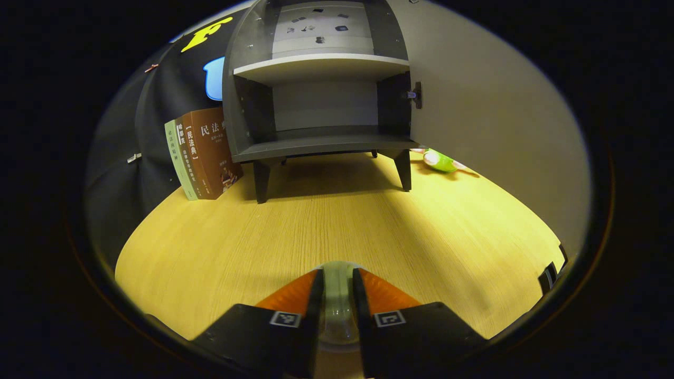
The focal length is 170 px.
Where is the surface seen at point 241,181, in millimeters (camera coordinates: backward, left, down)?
(-471, 302, -28)

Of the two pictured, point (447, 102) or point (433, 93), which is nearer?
point (447, 102)

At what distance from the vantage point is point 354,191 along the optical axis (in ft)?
1.23

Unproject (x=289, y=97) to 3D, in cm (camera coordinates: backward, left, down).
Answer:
(-44.2, 14.7, -32.7)

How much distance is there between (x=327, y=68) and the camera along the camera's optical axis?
286mm

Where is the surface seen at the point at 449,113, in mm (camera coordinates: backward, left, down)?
(-173, -155, -120)

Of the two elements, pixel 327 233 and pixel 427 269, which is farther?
pixel 327 233

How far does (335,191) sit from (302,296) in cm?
29.7

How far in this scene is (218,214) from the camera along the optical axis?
1.032ft

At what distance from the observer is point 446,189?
368 millimetres

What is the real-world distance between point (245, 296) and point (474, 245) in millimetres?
358

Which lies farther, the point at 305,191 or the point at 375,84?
the point at 375,84

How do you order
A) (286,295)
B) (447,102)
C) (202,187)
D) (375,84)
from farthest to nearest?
(375,84), (202,187), (447,102), (286,295)

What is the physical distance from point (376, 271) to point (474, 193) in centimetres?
36.7

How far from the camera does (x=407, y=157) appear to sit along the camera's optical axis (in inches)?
12.66

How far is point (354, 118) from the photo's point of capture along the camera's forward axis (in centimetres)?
50.0

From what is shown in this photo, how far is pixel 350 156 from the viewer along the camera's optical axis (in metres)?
0.59

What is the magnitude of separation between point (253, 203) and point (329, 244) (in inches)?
8.64

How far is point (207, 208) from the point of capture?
0.33m

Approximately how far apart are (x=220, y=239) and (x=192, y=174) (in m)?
0.25

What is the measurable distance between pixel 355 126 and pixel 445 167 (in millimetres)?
305

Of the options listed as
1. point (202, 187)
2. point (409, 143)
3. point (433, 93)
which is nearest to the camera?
point (433, 93)

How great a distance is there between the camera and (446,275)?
0.547 feet
